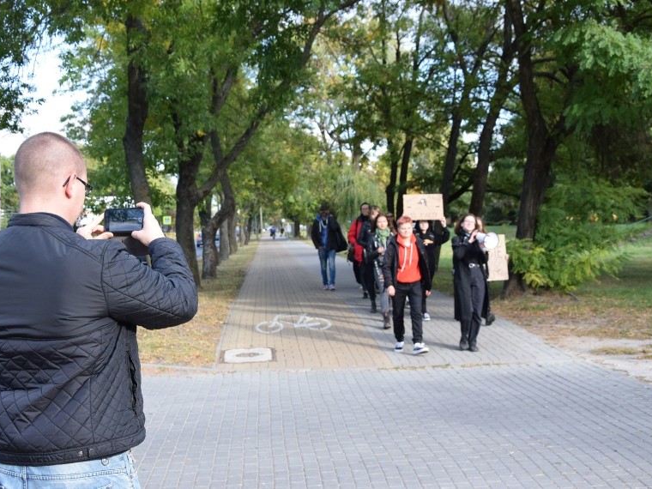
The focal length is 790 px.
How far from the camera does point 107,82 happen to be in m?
19.7

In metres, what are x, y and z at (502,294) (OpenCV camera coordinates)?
(3.53, 1.01, 15.81)

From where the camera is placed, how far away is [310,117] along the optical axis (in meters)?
27.8

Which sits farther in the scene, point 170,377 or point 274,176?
point 274,176

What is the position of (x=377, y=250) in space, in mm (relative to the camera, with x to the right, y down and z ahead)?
(880, 111, 13603)

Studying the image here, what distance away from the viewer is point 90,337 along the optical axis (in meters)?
2.42

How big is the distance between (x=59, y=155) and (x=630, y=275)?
70.9ft

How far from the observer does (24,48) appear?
14322 mm

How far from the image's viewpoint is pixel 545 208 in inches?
612

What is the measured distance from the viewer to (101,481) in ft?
7.99

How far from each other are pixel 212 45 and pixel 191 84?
1579mm

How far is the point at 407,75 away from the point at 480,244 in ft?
38.8

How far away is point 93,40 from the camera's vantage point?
19.8m

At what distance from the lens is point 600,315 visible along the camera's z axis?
13302 millimetres

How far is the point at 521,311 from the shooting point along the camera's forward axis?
45.9 feet

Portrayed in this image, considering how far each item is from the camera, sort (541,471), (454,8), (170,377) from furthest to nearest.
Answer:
(454,8)
(170,377)
(541,471)

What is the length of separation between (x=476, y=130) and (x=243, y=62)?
6557 mm

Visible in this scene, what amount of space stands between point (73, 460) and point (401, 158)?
73.7 feet

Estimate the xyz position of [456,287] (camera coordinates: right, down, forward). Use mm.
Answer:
(1751, 580, 10564)

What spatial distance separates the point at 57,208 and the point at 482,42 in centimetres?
1935

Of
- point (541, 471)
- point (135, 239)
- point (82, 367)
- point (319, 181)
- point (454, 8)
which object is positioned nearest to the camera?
point (82, 367)

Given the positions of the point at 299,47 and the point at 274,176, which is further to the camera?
the point at 274,176

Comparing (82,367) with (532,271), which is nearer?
(82,367)
